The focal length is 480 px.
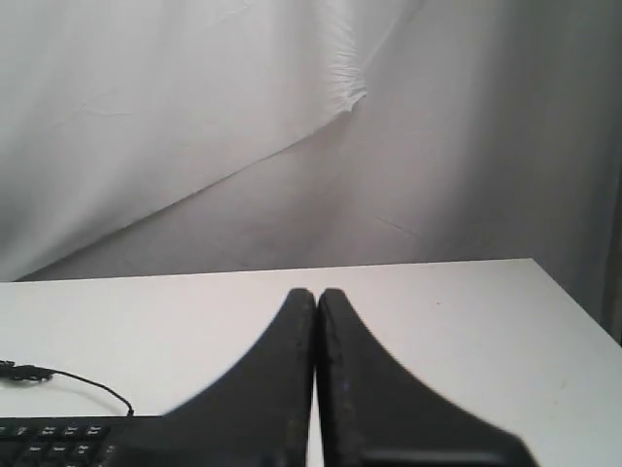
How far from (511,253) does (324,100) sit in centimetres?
44.8

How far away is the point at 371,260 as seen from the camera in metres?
0.926

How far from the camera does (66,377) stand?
0.504m

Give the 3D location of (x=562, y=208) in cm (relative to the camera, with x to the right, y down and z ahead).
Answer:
(45.0, -0.9, 86.5)

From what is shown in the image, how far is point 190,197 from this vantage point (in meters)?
0.911

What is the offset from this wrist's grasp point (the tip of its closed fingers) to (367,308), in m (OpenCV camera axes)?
(0.069, 0.085, 0.476)

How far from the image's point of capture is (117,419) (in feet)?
1.326

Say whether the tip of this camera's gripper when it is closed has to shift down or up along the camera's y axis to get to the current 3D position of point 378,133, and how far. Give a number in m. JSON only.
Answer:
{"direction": "up", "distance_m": 0.174}

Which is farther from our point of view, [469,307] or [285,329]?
[469,307]

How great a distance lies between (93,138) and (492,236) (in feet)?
2.476

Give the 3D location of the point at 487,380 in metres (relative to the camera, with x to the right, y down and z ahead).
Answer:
(0.166, 0.157, 0.454)

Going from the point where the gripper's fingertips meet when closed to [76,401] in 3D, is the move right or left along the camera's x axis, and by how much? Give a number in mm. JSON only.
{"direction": "left", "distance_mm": 227}

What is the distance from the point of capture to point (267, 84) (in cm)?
83.1

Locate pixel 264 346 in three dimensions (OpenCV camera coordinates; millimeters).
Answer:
(-8, 24, 86)

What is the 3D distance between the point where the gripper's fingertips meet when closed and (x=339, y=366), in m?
0.042

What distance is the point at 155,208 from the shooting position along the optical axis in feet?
3.021

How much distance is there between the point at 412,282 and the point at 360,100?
0.340 m

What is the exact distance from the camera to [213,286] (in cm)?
68.8

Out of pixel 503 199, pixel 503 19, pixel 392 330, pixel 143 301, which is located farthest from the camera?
pixel 503 199

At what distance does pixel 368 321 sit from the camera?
56.8 cm

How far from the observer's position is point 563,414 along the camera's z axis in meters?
0.408

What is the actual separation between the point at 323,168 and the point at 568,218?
1.475 ft

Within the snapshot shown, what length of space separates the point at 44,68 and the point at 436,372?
2.668 ft

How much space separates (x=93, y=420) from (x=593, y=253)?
85.6cm

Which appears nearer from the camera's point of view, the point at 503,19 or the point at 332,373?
the point at 332,373

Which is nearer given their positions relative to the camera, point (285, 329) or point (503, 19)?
point (285, 329)

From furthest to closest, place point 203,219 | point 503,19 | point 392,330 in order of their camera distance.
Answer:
point 203,219
point 503,19
point 392,330
